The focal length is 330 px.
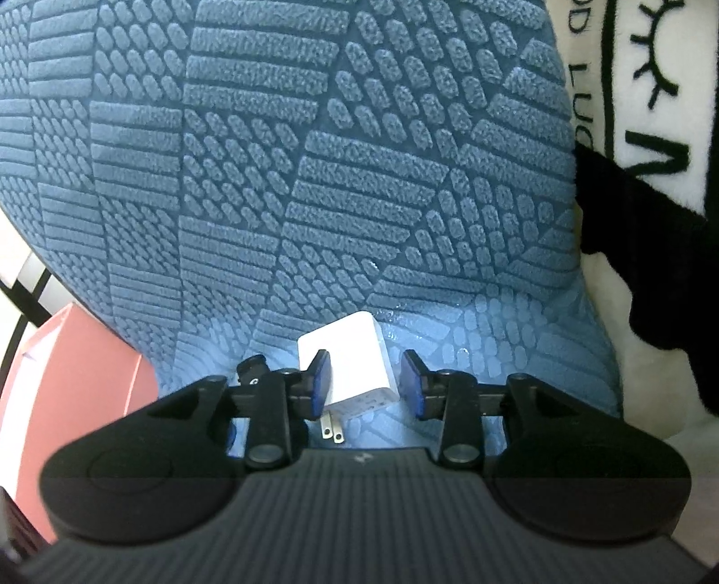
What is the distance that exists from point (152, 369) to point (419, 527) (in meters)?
0.337

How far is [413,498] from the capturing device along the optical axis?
45 millimetres

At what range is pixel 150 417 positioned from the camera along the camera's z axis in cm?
6.0

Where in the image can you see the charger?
(355,366)

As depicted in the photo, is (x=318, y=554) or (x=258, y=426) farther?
(x=258, y=426)

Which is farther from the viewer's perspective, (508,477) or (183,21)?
(183,21)

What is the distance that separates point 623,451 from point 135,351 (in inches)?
14.41

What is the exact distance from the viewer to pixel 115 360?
24.5 cm

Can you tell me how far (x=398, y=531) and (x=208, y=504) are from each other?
0.100 ft

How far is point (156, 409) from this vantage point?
6.6 cm

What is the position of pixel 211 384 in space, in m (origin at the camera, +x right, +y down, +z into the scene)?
(-0.042, 0.029, 0.082)

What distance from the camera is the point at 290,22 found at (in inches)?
4.15

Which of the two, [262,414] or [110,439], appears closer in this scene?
[110,439]

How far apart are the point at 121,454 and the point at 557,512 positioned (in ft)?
0.259

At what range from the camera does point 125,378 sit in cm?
24.9

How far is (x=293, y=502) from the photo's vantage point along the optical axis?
44 millimetres

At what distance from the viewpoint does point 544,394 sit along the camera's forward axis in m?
0.074

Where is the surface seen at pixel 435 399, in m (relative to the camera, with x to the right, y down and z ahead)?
(0.022, 0.037, 0.095)
